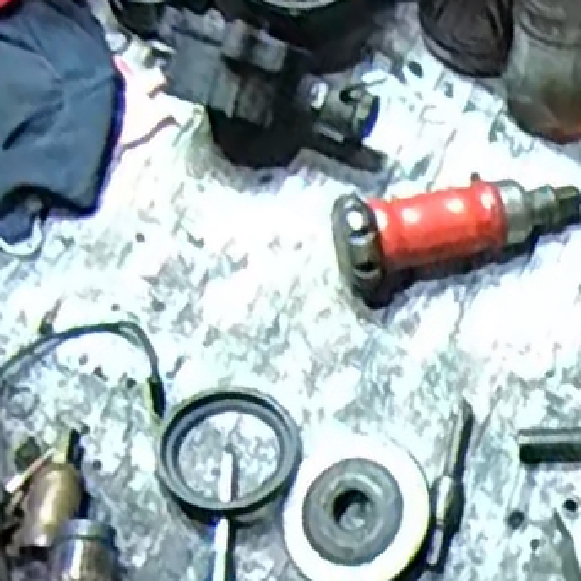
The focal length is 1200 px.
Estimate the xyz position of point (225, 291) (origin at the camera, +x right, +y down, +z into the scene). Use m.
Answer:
(-0.035, 0.000, 0.651)

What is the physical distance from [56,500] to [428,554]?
177 millimetres

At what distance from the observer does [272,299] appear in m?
0.645

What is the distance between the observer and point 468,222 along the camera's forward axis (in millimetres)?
617

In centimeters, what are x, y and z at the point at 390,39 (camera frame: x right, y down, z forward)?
(6.1, -15.2, 71.8)

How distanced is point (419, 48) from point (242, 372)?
236 millimetres

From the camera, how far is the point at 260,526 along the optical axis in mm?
583

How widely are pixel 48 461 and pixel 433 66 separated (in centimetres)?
32.1

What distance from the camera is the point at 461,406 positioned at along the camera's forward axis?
1.986 feet

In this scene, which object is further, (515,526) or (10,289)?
(10,289)

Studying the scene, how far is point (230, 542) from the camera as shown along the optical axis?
57.9cm

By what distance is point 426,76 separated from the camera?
0.705m

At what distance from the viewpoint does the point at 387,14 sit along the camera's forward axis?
72.5cm

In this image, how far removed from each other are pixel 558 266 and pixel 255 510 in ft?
0.689

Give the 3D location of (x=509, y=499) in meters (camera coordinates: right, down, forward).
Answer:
(0.107, 0.102, 0.584)

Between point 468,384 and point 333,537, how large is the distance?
0.107 m

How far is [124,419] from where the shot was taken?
61.6 cm

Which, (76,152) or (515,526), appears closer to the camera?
(515,526)

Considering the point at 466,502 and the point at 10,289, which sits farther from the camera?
the point at 10,289

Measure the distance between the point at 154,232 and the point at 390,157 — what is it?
14.0 cm

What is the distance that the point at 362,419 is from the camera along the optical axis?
0.609m
